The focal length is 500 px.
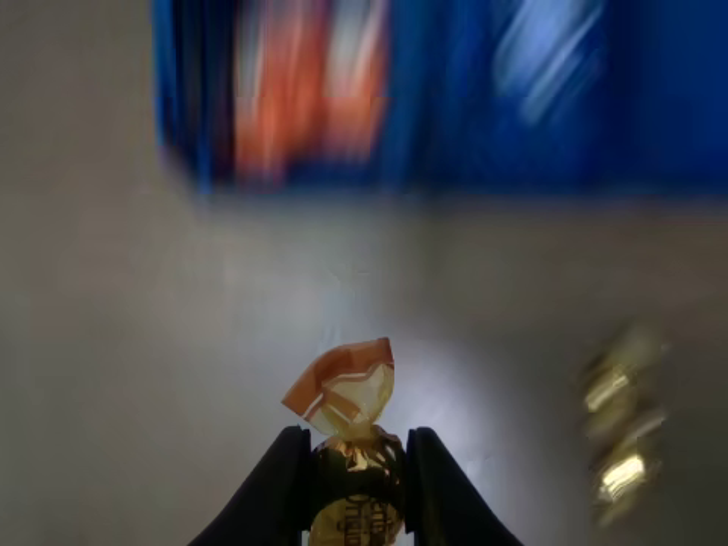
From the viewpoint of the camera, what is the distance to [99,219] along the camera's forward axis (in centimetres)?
27.7

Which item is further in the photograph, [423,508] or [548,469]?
[548,469]

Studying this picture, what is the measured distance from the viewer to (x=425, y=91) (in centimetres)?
24.0

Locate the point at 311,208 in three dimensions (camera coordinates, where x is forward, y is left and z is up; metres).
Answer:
(0.264, 0.028, 0.034)

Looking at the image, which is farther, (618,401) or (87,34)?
(87,34)

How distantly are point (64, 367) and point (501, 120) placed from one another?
0.272 metres

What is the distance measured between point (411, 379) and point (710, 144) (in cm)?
18.4

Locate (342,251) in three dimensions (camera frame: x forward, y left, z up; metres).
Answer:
(0.263, 0.012, 0.012)

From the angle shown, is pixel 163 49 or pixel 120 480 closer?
pixel 163 49

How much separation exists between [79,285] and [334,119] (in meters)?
0.172

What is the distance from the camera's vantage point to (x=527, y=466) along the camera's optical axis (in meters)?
0.256

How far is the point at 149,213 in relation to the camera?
27.3 centimetres

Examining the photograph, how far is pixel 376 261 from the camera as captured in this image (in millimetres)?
261

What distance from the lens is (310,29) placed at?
0.742ft

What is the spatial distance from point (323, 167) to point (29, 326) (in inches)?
7.65

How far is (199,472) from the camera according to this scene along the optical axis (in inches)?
10.80

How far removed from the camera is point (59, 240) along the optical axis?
0.916 feet

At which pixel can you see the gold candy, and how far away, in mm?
[348, 398], 85 mm
